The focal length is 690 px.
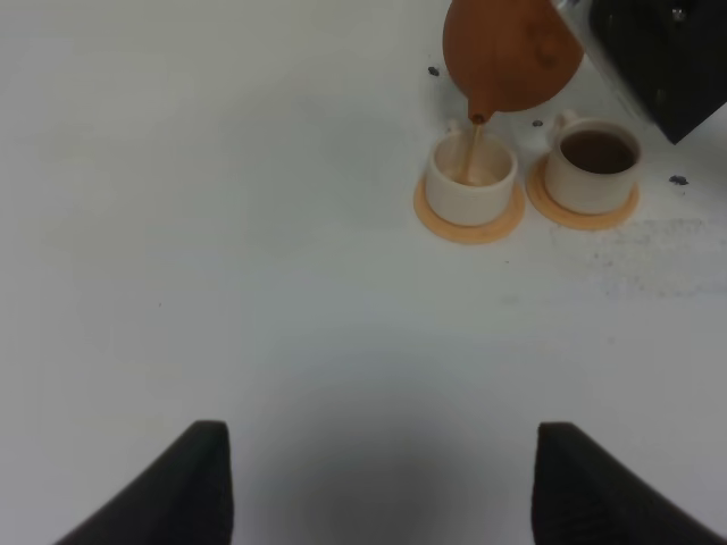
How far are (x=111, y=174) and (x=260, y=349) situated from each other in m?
0.18

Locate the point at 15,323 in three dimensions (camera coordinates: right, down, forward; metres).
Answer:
(-0.205, 0.027, 0.403)

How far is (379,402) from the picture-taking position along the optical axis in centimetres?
37.3

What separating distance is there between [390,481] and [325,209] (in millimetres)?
189

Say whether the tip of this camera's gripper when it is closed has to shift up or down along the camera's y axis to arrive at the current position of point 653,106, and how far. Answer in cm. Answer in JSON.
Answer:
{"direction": "up", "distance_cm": 11.0}

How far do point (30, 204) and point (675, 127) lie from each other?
390mm

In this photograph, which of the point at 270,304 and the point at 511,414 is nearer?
the point at 511,414

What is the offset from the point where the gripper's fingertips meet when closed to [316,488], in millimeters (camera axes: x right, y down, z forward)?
(-30, 76, 221)

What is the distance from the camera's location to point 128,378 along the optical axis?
381mm

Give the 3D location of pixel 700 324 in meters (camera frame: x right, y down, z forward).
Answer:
(0.192, 0.027, 0.403)

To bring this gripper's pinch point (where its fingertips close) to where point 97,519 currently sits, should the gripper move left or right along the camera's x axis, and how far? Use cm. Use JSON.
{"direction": "left", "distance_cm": 3.8}

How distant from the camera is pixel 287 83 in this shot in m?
0.53

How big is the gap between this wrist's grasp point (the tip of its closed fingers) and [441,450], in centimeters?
24.3

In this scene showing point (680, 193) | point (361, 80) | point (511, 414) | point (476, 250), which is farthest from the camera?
point (361, 80)

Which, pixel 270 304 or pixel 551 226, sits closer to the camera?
pixel 270 304

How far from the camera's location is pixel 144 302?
1.350 ft

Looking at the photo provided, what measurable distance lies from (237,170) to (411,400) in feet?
0.69

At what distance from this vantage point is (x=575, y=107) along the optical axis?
1.703ft

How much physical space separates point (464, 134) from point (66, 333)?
0.884 ft

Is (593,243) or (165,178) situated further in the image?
(165,178)

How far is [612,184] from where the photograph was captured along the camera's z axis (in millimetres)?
423

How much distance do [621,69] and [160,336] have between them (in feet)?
0.92

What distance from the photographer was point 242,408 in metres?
0.37

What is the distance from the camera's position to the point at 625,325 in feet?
1.32

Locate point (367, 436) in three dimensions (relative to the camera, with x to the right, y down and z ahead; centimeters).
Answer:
(-0.1, 8.4, 36.1)

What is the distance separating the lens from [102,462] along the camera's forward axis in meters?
0.35

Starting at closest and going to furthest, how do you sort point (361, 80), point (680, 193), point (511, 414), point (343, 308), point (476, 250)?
1. point (511, 414)
2. point (343, 308)
3. point (476, 250)
4. point (680, 193)
5. point (361, 80)
